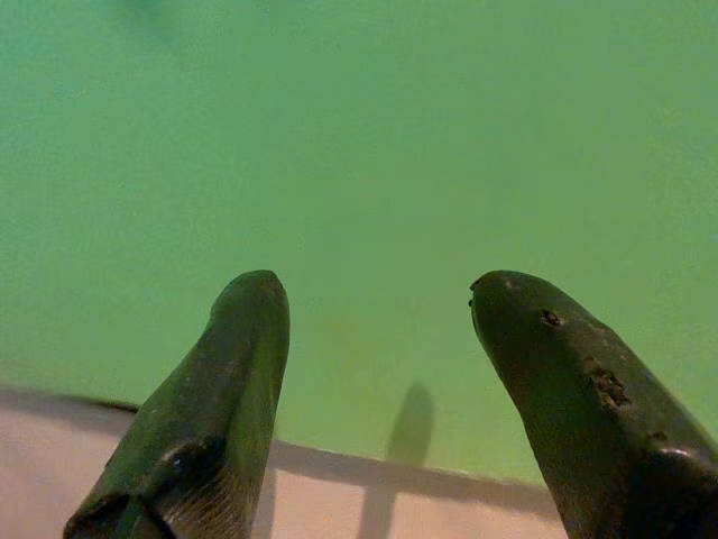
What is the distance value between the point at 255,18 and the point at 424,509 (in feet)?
0.71

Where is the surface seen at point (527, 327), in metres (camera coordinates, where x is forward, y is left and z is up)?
(0.079, -0.029, -0.011)

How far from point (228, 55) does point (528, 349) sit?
89 mm

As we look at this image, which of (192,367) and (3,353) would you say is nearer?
(192,367)

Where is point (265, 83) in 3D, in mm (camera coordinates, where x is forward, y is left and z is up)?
(106, 22, 42)

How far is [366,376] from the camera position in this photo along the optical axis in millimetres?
145

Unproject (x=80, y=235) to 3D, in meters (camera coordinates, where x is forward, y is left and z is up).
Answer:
(0.136, 0.084, 0.009)

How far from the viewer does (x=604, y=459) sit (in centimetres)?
6.1

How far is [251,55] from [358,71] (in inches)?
0.96

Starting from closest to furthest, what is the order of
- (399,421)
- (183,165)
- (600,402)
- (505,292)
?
(600,402)
(505,292)
(183,165)
(399,421)

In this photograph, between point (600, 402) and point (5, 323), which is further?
point (5, 323)

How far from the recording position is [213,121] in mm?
112

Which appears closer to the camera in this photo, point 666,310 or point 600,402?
point 600,402

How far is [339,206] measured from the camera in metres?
0.12

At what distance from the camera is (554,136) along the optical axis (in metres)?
0.10

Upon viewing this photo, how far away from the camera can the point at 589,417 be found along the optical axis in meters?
0.06

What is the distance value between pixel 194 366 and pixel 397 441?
0.12 metres

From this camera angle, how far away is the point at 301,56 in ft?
0.33

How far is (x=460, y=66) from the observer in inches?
3.86

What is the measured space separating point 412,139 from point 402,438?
10.9cm

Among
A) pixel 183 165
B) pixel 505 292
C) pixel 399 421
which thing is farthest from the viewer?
pixel 399 421

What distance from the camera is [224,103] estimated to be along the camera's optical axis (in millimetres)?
109
